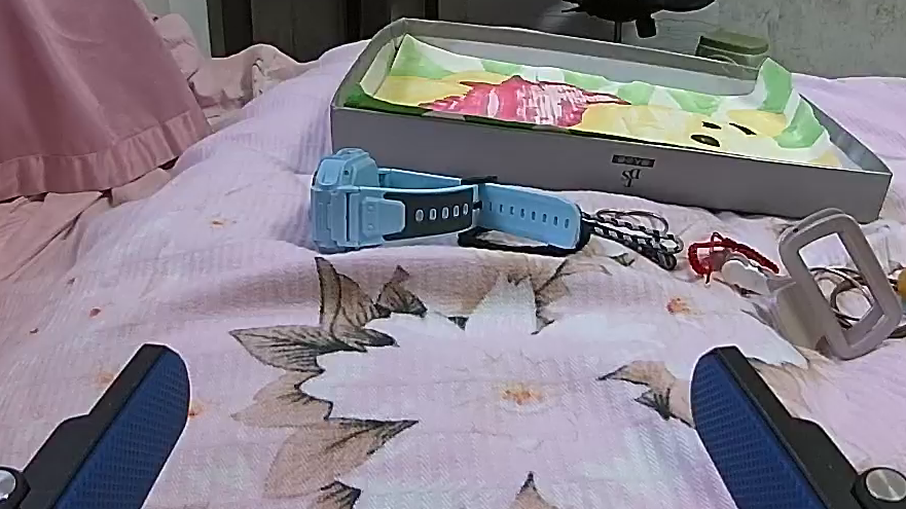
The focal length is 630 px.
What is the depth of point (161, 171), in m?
0.655
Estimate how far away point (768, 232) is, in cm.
31.4
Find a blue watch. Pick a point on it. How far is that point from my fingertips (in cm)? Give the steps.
Where the fingertips would meet: pixel (439, 340), depth ≈ 13.1 cm
Blue watch: pixel (367, 204), depth ≈ 24.4 cm
Ahead = object depth - fingertip depth = 24.4 - 13.1 = 11.3 cm
Right of the fingertips ≈ -2.8 cm
Down from the fingertips ≈ -2.4 cm
Straight-line distance = √(ahead² + right² + down²) = √(11.3² + (-2.8)² + (-2.4)²) = 11.9 cm
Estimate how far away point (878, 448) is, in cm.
14.5
